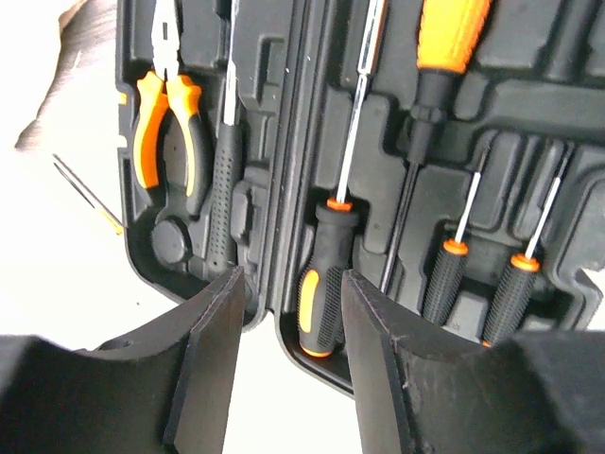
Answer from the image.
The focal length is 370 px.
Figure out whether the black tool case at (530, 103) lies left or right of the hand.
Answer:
right
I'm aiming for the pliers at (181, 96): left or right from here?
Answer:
left
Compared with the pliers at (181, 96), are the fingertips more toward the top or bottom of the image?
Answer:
bottom
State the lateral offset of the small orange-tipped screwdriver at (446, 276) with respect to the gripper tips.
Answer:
right 7.5 cm
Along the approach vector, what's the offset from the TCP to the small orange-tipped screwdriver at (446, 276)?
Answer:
around 1.7 cm
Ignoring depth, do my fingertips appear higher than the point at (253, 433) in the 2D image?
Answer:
yes
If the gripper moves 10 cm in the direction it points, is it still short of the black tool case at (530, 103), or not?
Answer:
no
